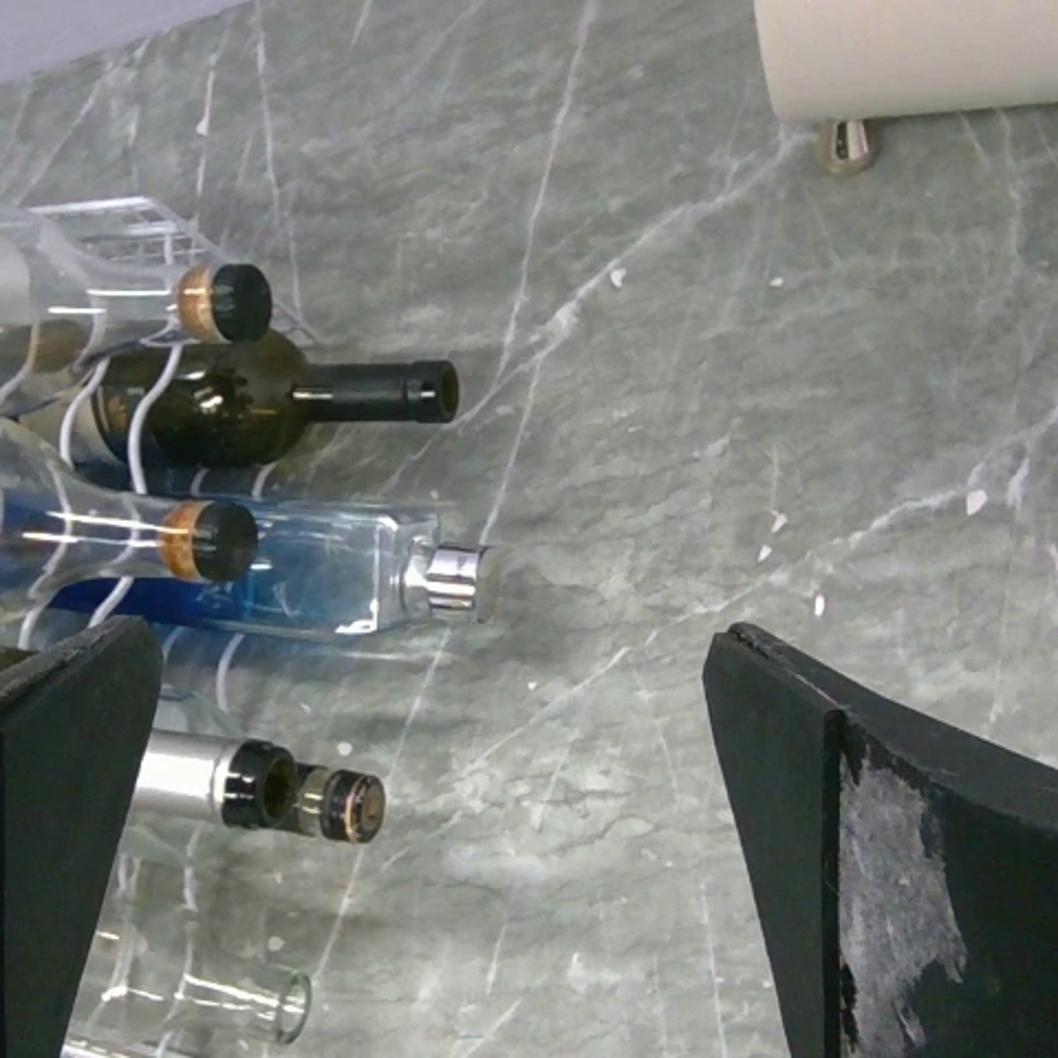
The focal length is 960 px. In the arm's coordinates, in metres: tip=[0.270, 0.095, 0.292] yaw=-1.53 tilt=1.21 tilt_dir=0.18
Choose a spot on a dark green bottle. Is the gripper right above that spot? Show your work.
Dark green bottle: at (239, 406)
Where the gripper would land: (690, 763)
Offset right in the image: about -0.193 m
Offset up in the image: about 0.167 m
Image right, in the arm's axes = (cos(yaw), sin(yaw)) = (cos(-1.53), sin(-1.53)) = (0.041, -0.999)
Image up, in the arm's axes = (-sin(yaw), cos(yaw)) = (0.999, 0.041)
Move = offset right * image right + offset up * image up = -0.193 * (0.041, -0.999) + 0.167 * (0.999, 0.041) = (0.159, 0.200) m
New position = tip + move = (0.270, 0.095) + (0.159, 0.200) = (0.429, 0.295) m
Length of the move = sqrt(0.159^2 + 0.200^2) = 0.256 m
Lined up (within 0.02 m)? 0.256 >= 0.02, so no
